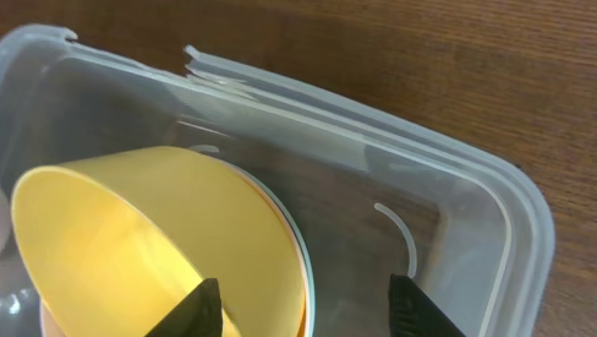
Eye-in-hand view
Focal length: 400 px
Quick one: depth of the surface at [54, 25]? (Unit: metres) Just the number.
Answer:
0.265
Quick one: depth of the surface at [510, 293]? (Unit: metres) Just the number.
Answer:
0.181
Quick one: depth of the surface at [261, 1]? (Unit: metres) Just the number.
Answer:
0.229
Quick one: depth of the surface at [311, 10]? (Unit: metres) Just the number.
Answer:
0.221
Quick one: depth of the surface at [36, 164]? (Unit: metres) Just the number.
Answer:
0.254
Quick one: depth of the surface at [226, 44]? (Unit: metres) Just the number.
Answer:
0.231
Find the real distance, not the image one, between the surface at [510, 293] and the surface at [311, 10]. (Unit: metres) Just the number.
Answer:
0.175
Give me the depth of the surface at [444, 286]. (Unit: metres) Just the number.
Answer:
0.189
